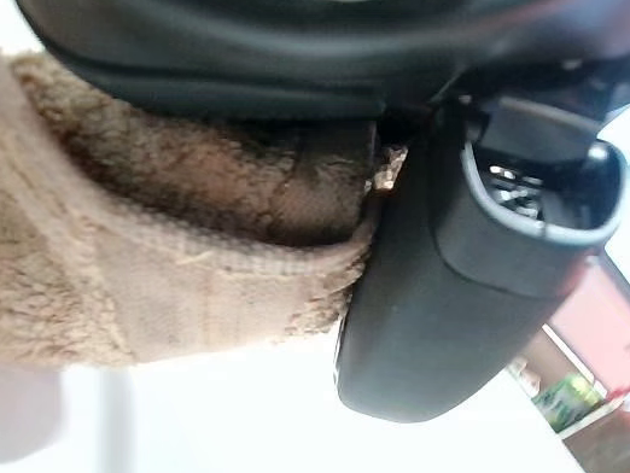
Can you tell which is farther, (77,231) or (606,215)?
(77,231)

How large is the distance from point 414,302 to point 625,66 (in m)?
0.051

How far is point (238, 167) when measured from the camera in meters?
0.075

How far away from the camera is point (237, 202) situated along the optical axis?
0.075 m

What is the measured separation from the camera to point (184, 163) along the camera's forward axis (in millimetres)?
74

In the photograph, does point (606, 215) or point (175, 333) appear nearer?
point (606, 215)

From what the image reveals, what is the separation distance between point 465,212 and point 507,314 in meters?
0.021

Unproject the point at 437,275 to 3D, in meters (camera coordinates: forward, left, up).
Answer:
(0.065, -0.022, -0.007)

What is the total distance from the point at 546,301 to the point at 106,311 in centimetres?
9.4

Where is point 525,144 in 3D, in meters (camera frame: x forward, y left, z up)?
(0.059, -0.035, 0.015)

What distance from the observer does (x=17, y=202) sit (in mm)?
75

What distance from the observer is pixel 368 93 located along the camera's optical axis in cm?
6.0

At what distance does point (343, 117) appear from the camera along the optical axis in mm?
67

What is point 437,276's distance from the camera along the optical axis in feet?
0.213

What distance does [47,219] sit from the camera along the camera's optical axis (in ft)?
0.249

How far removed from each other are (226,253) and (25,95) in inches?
1.77

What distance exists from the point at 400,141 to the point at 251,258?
0.040 m

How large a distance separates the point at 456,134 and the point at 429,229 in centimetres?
1.7

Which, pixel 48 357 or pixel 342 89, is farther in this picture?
pixel 48 357

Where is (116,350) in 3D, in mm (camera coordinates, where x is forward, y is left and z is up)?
(98, 51, -30)

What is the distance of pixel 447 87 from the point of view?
0.059 m
